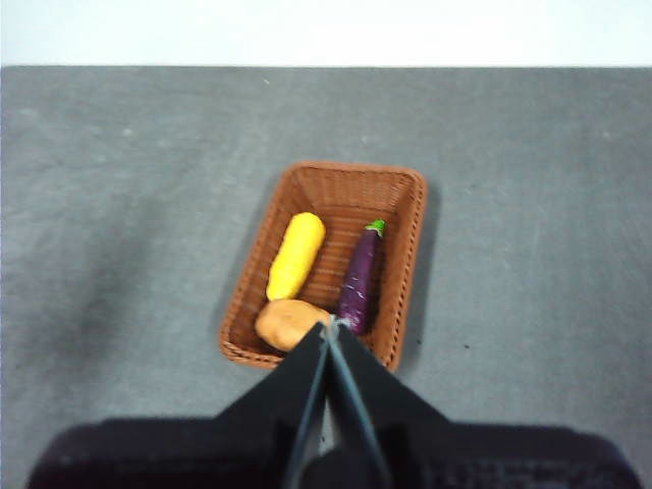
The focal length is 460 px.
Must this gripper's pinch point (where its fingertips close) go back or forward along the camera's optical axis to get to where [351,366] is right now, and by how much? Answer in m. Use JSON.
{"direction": "back", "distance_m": 0.034}

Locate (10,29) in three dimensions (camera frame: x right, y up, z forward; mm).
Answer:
(-636, 422, 897)

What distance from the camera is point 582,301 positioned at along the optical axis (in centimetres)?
53.7

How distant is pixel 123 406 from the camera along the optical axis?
20.40 inches

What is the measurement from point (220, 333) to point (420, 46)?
1.936 ft

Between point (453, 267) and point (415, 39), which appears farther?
point (415, 39)

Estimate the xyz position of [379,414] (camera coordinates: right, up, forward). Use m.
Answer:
(0.008, -0.030, 0.081)

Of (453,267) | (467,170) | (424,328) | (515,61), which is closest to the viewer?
(424,328)

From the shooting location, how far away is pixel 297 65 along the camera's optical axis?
86.2 centimetres

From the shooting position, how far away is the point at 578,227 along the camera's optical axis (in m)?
0.59

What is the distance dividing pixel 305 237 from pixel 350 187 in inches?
4.27

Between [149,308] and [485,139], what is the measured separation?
53.9 cm

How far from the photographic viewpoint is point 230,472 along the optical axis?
2.07 inches

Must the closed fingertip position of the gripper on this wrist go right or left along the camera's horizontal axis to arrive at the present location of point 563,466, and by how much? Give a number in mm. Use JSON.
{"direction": "right", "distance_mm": 26}

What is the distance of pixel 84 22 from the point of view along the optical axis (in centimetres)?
86.3

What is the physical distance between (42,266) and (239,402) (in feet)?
2.24

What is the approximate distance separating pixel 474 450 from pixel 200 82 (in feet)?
3.00

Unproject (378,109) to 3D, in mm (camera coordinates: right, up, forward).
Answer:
(74, 224, 769)

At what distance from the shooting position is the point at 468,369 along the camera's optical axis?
0.50 meters

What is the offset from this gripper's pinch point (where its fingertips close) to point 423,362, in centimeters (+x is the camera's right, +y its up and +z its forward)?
(10.0, -10.7, 38.0)

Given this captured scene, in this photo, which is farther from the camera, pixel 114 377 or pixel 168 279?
pixel 168 279

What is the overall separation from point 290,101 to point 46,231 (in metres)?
0.44

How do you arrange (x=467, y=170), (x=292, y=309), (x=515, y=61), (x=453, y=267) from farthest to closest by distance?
(x=515, y=61) > (x=467, y=170) > (x=453, y=267) > (x=292, y=309)

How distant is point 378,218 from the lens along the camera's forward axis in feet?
2.05

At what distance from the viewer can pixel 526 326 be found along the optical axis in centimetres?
52.6

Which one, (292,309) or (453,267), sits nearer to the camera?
(292,309)

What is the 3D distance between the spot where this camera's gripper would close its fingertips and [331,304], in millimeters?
428
